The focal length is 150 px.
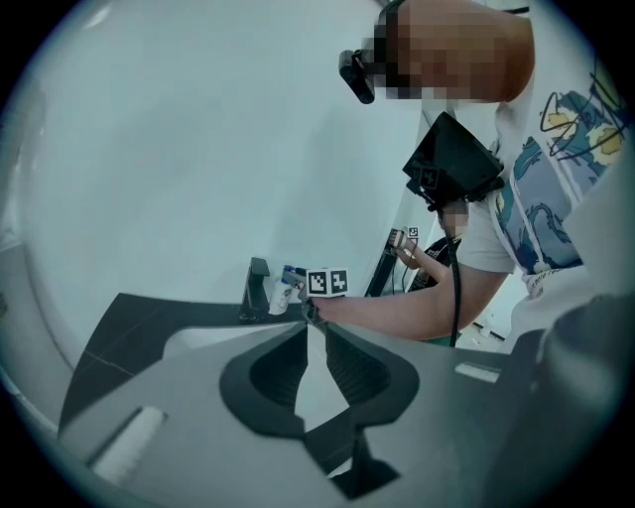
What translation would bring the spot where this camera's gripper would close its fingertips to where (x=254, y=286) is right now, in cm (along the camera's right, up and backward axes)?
(-17.6, -3.6, -26.3)

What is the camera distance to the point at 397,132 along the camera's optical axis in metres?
0.587

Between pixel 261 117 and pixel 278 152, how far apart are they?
10.9 cm

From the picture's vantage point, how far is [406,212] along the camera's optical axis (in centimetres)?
132.1

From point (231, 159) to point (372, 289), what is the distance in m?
1.655

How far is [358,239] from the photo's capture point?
2.177 feet

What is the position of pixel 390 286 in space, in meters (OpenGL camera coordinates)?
(0.844, -0.397, -1.630)

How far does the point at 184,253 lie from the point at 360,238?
2.147 feet

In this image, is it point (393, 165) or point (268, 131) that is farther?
point (393, 165)

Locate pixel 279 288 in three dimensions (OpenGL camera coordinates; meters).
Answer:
(-0.119, -0.110, -0.444)

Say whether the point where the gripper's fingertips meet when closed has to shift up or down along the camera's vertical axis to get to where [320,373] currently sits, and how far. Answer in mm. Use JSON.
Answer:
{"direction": "down", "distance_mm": 286}

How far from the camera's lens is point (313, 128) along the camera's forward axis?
1.277ft

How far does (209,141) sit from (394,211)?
84.3 centimetres

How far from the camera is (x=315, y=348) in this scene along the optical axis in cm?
41.5

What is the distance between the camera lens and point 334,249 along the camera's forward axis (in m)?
0.604

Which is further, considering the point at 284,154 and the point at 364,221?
the point at 364,221

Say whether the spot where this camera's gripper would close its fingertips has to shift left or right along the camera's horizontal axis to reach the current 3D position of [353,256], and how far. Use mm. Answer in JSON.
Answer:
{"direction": "right", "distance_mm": 157}

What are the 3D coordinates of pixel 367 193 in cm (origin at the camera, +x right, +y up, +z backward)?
(21.2, 25.2, -60.3)

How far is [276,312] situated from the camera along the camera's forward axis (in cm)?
45.7

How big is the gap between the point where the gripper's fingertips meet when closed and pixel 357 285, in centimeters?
71.3

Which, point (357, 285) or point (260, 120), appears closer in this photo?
point (260, 120)

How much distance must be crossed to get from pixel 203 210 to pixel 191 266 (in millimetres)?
155

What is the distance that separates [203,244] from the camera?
341 millimetres

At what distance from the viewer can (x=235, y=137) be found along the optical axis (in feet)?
0.969

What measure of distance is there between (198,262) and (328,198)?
45.3 cm

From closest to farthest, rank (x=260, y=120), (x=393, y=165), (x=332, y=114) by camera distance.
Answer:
1. (x=260, y=120)
2. (x=332, y=114)
3. (x=393, y=165)

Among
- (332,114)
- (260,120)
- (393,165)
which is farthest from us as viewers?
(393,165)
